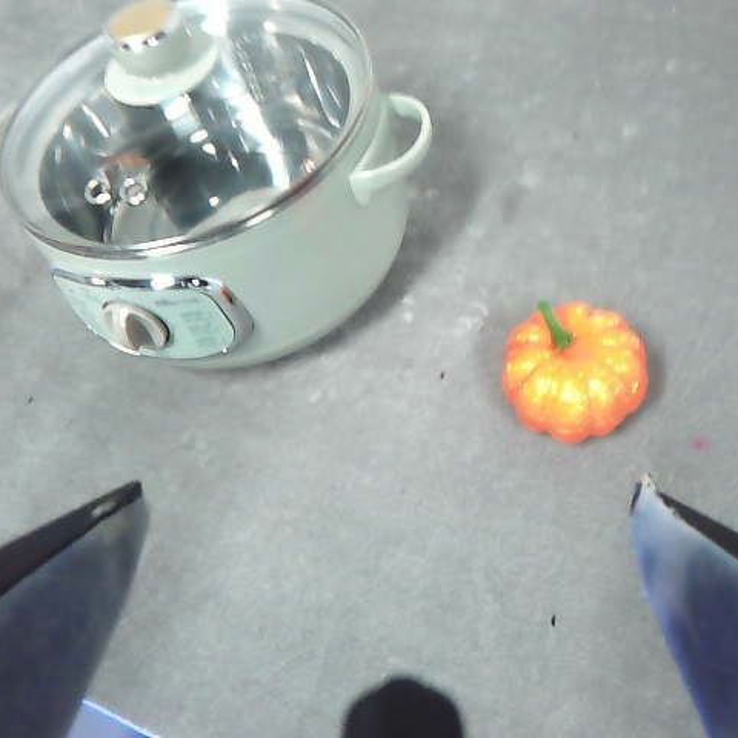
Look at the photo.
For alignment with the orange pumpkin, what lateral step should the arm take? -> 0.102 m right
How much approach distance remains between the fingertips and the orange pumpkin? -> 0.237 m
